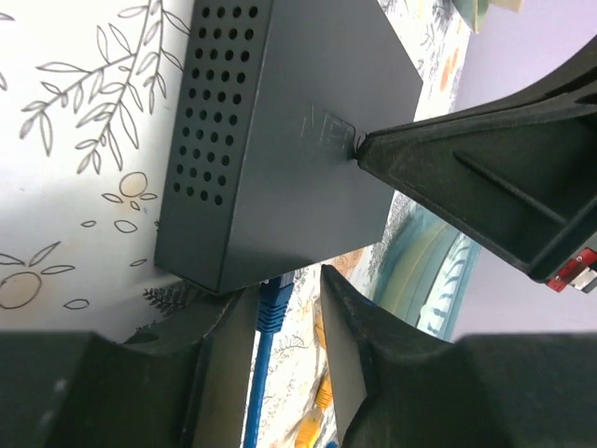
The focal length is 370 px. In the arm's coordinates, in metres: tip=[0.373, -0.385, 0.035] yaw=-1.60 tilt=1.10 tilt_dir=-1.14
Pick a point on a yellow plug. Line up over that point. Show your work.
Yellow plug: pixel (310, 429)
Where the gripper would land: (287, 271)
Offset right in the picture: about 0.048 m
Offset up in the picture: about -0.169 m
Picture right, in the arm's axes = (cos(yaw), sin(yaw)) = (cos(-1.60), sin(-1.60)) = (-0.029, -1.000)
Picture up, in the arm's axes = (-sin(yaw), cos(yaw)) = (1.000, -0.029)
Move = offset right * picture right + offset up * picture up = 0.048 * (-0.029, -1.000) + (-0.169) * (1.000, -0.029) = (-0.170, -0.043) m
Goal = tip + move = (0.373, -0.385) + (-0.170, -0.043) = (0.203, -0.428) m
Distance to move = sqrt((-0.170)^2 + (-0.043)^2) = 0.175 m
Already lined up (within 0.02 m)? 0.175 >= 0.02, so no
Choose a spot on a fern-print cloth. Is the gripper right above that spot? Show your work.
Fern-print cloth: pixel (90, 69)
Where the gripper would land: (287, 271)
Offset right in the picture: about -0.057 m
Offset up in the picture: about 0.078 m
Picture right, in the arm's axes = (cos(yaw), sin(yaw)) = (cos(-1.60), sin(-1.60)) = (-0.029, -1.000)
Picture up, in the arm's axes = (-sin(yaw), cos(yaw)) = (1.000, -0.029)
Move = offset right * picture right + offset up * picture up = -0.057 * (-0.029, -1.000) + 0.078 * (1.000, -0.029) = (0.080, 0.055) m
Goal = tip + move = (0.373, -0.385) + (0.080, 0.055) = (0.453, -0.330) m
Distance to move = sqrt(0.080^2 + 0.055^2) = 0.097 m
Lined up (within 0.02 m)? 0.097 >= 0.02, so no
